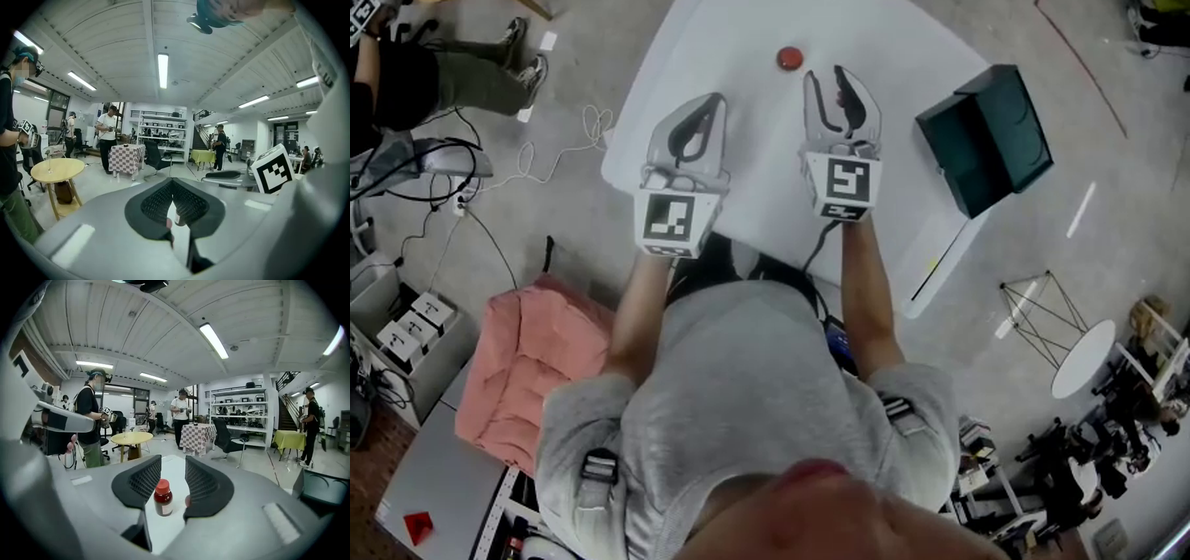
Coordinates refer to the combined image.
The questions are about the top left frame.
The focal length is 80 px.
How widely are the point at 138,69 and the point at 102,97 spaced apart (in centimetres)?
300.0

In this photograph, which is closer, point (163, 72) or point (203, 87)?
point (163, 72)

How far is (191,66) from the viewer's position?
168.2 centimetres

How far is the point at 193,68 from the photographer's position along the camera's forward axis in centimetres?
172.5

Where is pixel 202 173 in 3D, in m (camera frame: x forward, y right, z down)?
(2.475, 0.929, 1.127)

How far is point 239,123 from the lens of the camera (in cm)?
430.7

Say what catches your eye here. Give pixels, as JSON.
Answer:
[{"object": "bottle", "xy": [178, 218]}]

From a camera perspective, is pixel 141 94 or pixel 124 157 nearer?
pixel 124 157

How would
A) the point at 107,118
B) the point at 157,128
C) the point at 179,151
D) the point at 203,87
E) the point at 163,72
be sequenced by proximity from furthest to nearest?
the point at 179,151 → the point at 157,128 → the point at 203,87 → the point at 107,118 → the point at 163,72

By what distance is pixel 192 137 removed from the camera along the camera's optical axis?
585.4 cm

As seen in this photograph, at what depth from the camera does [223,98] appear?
2.957 m

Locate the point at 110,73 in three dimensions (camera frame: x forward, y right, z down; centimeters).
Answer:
(179.5, -196.2, -202.0)

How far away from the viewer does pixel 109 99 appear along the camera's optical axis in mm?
3298

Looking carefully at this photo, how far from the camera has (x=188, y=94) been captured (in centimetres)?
311.6

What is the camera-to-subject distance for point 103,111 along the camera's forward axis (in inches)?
176.83

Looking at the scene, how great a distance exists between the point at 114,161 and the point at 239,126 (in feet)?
20.341

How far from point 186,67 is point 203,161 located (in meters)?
2.834

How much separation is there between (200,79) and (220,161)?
280.1cm
